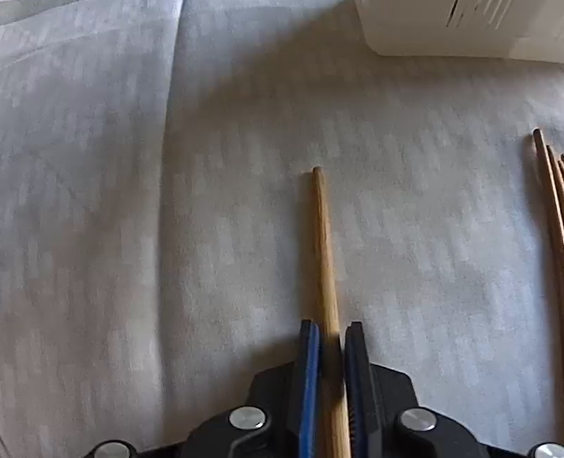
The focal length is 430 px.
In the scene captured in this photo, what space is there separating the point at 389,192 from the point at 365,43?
72 mm

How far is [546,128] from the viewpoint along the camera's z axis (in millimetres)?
152

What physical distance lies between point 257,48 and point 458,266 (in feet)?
0.391

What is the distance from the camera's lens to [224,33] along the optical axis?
0.579 feet

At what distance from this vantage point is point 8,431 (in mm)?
120

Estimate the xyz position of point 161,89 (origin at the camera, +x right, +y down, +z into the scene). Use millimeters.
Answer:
(-50, -57, 167)

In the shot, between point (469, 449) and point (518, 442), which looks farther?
point (518, 442)

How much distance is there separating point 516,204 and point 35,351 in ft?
0.596

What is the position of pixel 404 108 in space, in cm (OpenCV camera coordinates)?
(4.7, -4.7, 15.8)

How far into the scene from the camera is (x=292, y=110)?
15.9 cm

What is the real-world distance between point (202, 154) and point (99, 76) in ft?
0.227

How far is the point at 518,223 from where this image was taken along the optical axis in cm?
13.9

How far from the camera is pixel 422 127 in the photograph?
154 millimetres

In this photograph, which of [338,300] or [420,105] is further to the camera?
[420,105]

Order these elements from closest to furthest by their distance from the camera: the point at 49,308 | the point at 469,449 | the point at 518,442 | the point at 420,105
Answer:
the point at 469,449 → the point at 518,442 → the point at 49,308 → the point at 420,105

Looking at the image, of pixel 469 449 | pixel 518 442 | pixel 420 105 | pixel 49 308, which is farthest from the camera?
pixel 420 105

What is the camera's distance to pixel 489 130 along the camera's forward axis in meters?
0.152

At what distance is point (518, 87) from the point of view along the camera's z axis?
0.160 metres

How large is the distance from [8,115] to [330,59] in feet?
0.495

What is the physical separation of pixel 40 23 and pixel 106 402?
19.7 centimetres

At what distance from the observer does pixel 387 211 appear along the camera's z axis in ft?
0.469

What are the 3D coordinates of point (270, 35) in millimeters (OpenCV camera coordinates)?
(-7, -84, 175)

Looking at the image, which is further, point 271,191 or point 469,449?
point 271,191
